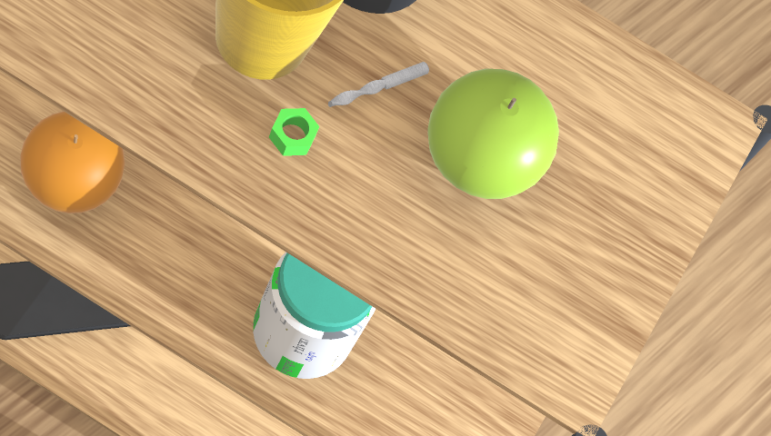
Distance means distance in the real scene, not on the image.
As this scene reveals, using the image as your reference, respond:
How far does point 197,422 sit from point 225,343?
27.4 cm

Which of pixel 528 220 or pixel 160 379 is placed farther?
pixel 160 379

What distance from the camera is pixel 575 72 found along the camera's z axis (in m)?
1.16

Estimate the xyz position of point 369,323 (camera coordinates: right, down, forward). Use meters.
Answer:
(-0.012, 0.081, 1.360)

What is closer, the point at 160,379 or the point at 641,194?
the point at 641,194

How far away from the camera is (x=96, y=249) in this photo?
133.6cm

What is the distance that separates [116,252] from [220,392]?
0.30 metres

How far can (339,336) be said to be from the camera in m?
1.25

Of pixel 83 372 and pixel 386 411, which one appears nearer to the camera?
pixel 386 411

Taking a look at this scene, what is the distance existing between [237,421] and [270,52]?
1.964 feet

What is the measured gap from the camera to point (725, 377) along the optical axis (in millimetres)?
1719

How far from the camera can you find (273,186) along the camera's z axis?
1086 mm

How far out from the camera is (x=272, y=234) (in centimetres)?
107.3

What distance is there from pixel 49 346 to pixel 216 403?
6.17 inches

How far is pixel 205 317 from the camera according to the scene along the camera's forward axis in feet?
4.38

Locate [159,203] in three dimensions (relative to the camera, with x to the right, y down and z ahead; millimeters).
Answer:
(-173, -11, 1362)

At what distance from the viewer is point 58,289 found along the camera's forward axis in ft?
5.24
